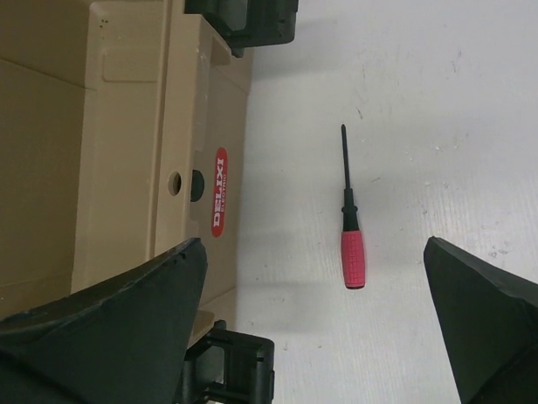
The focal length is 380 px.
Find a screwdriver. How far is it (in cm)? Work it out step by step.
Position in the image: (353, 250)
Endpoints: (342, 125), (355, 289)
Apparent size = sqrt((355 - 342)**2 + (289 - 125)**2) = 165 px
Actual size ~ 16.2 cm
Distance from the camera = focal length * actual size / apparent size = 380 * 16.2 / 165 = 37.3 cm
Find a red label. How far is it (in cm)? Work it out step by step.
Position in the image: (222, 159)
Endpoints: (217, 237), (223, 148)
Apparent size = sqrt((223 - 217)**2 + (237 - 148)**2) = 89 px
Actual size ~ 7.9 cm
Distance from the camera = focal length * actual size / apparent size = 380 * 7.9 / 89 = 33.7 cm
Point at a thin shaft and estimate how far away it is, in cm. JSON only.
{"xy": [342, 124], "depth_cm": 38.2}
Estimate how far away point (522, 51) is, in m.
0.355
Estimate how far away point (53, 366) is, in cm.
6.4
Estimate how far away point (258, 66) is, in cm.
39.7
